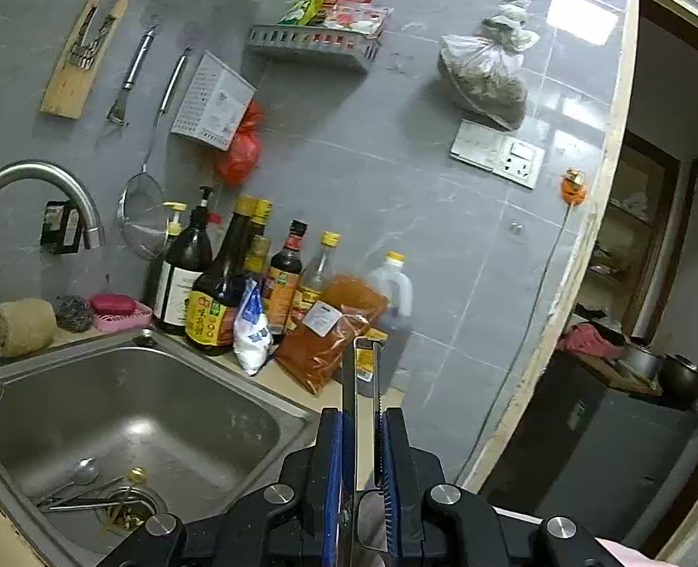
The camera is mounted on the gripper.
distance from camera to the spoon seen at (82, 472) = 405 millimetres
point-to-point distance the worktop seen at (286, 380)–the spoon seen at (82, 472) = 369 millimetres
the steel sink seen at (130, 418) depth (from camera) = 530 millimetres
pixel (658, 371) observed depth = 1059 millimetres
